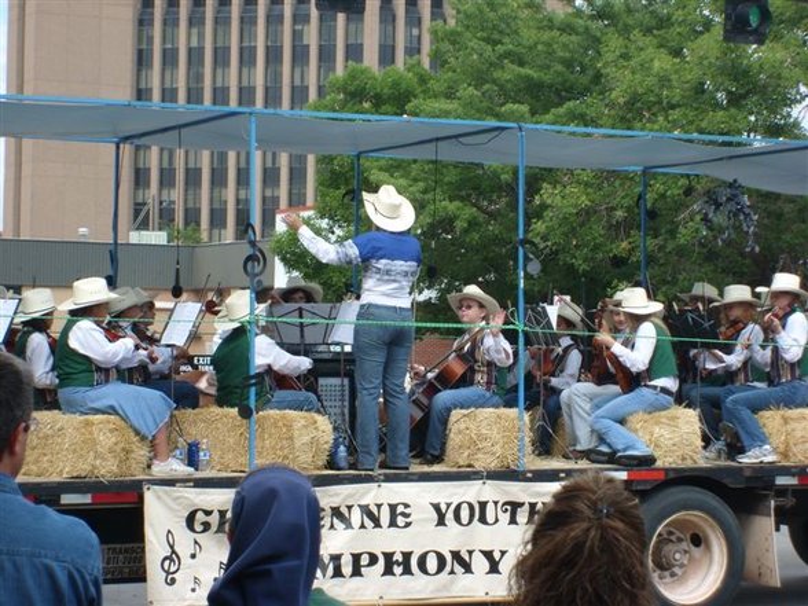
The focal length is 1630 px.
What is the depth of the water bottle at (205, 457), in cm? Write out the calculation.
Edges: (205, 439), (204, 471)
Real span ≈ 20.8 cm
Span in pixels = sqrt((205 - 204)^2 + (471 - 439)^2) = 32 px
Depth = focal length * real span / span in pixels = 1630 * 20.8 / 32 = 1059.5 cm
